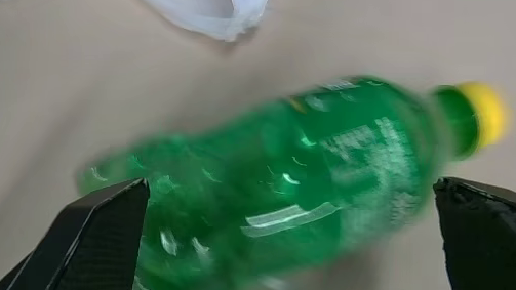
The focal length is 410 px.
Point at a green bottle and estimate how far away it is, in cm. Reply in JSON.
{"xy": [279, 193], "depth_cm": 12.1}
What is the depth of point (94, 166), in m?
0.133
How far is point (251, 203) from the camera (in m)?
0.120
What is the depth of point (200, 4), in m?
0.222
